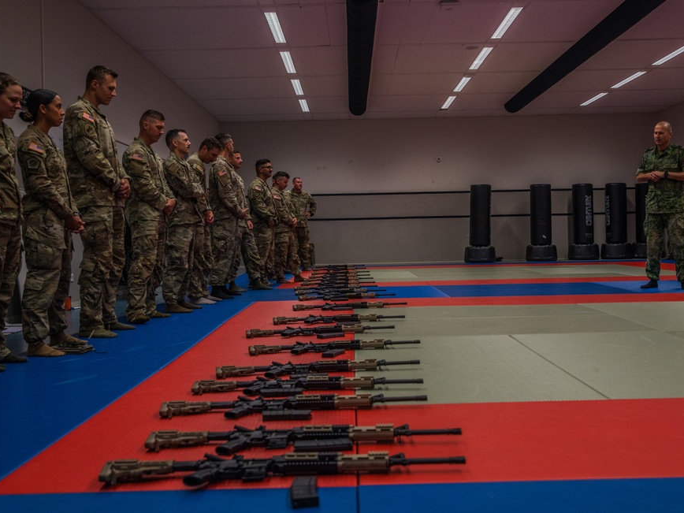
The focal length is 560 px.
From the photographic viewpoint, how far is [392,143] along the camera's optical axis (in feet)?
52.8

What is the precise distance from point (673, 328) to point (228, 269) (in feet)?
17.1

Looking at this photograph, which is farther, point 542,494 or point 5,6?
point 5,6

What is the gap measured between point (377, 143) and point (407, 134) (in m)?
0.89

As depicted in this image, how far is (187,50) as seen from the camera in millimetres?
9537

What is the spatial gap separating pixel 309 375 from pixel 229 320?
8.42 ft

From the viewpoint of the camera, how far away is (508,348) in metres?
3.73

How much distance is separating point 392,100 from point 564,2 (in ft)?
20.0

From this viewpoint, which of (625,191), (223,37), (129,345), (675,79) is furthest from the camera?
(625,191)

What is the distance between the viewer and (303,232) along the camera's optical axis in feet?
43.2

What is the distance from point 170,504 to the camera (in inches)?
64.2

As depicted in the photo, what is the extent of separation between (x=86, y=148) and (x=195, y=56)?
6.25 metres

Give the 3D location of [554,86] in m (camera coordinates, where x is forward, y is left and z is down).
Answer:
(12.77, -4.77, -3.83)

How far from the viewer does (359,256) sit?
1619 centimetres

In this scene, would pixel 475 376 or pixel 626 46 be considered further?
pixel 626 46

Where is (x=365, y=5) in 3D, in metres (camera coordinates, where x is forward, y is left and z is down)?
(6.80, -0.28, -3.04)

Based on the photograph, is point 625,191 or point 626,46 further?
point 625,191

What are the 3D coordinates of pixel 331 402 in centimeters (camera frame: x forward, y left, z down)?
(243, 5, 63)

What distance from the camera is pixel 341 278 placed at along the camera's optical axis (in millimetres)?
9512

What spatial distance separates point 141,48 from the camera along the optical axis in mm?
9366

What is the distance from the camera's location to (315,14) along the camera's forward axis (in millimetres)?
8102

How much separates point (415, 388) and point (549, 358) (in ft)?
3.60

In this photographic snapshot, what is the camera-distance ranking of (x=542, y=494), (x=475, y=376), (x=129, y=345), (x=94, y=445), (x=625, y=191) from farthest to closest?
(x=625, y=191)
(x=129, y=345)
(x=475, y=376)
(x=94, y=445)
(x=542, y=494)
